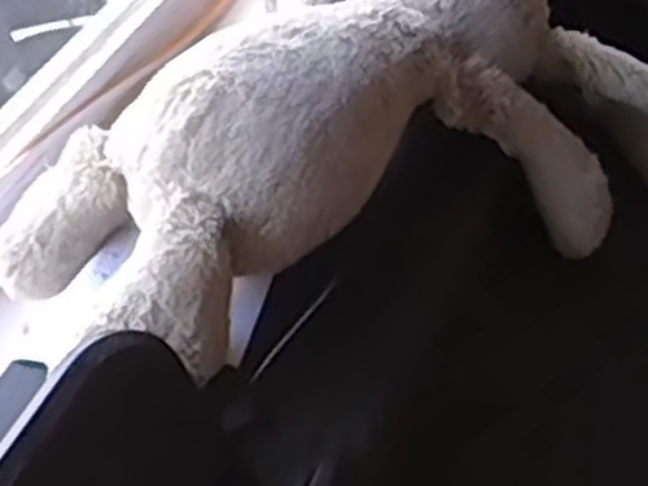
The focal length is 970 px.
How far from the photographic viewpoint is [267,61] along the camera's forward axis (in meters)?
0.48

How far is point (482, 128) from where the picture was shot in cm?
57.2

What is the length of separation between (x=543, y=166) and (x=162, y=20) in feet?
1.63

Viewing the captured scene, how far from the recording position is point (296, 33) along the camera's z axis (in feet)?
1.66

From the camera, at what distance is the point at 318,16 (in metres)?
0.53

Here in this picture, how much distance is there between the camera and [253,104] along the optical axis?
18.54 inches

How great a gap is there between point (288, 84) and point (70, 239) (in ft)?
0.51

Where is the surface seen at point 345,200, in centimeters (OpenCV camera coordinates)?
(1.1, -2.2, 48.6)

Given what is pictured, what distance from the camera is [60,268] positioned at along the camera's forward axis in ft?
1.81

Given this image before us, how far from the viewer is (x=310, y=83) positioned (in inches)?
18.95

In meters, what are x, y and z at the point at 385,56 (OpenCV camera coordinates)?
(0.033, -0.100, 0.514)

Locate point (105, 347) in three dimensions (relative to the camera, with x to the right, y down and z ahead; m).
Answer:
(-0.082, 0.039, 0.376)

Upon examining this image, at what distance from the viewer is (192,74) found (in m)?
0.48

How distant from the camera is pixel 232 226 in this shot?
465 millimetres

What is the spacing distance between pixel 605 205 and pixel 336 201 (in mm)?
203
